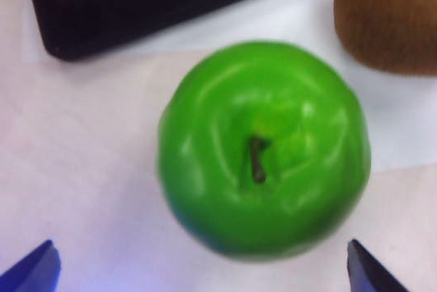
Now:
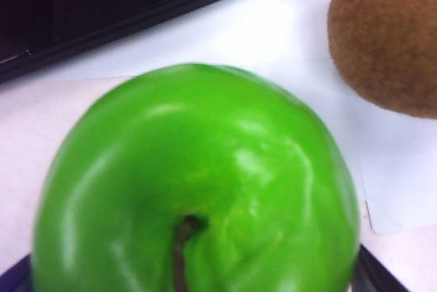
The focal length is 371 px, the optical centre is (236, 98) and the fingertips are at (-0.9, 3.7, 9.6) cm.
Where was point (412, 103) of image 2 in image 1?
[391, 59]
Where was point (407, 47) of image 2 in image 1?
[386, 16]
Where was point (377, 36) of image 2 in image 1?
[366, 9]
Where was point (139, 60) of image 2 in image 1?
[192, 40]
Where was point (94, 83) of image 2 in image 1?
[159, 56]
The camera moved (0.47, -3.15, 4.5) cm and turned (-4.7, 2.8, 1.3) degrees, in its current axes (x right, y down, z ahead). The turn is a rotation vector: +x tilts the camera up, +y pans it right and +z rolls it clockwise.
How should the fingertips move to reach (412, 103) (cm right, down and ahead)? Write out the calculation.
Same point in image 1: (391, 59)
Lens distortion: small
With the camera's turn undone = (391, 59) rotated by (4.7, -2.8, -1.3) degrees = (371, 26)
Shift in y = 26 − 103 = -77 px
Pixels from centre = 26 − 98 = -72 px
Depth = (focal length × move down − pixels from centre × move ahead) / shift = (371 × (-3.15) − (-72) × 4.5) / (-77) = (-1168.65 − (-324)) / (-77) = -844.65 / (-77) = 11.0 cm
Right of the camera = (x − centre x) × depth / focal length = (412 − 236) × 11.0 / 371 = 5.2 cm
Down from the camera = (y − centre y) × depth / focal length = (103 − 98) × 11.0 / 371 = 0.1 cm
Offset = (right, down, depth) − fingertips = (5.2, 0.1, 11.0) − (-0.9, 3.7, 9.6) = (6.1, -3.6, 1.4) cm
Is that point where the fingertips would close? no
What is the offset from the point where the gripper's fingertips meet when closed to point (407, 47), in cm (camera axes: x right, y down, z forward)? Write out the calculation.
Same point in image 1: (386, 16)
Lens distortion: small
With the camera's turn undone = (386, 16) rotated by (4.7, -2.8, -1.3) degrees = (366, -18)
Shift in y = -18 − 47 = -65 px
Pixels from centre = -18 − 98 = -116 px
Depth = (focal length × move down − pixels from centre × move ahead) / shift = (371 × (-3.15) − (-116) × 4.5) / (-65) = (-1168.65 − (-522)) / (-65) = -646.65 / (-65) = 9.9 cm
Right of the camera = (x − centre x) × depth / focal length = (407 − 236) × 9.9 / 371 = 4.6 cm
Down from the camera = (y − centre y) × depth / focal length = (47 − 98) × 9.9 / 371 = -1.4 cm
Offset = (right, down, depth) − fingertips = (4.6, -1.4, 9.9) − (-0.9, 3.7, 9.6) = (5.5, -5.1, 0.3) cm
Is that point where the fingertips would close? no
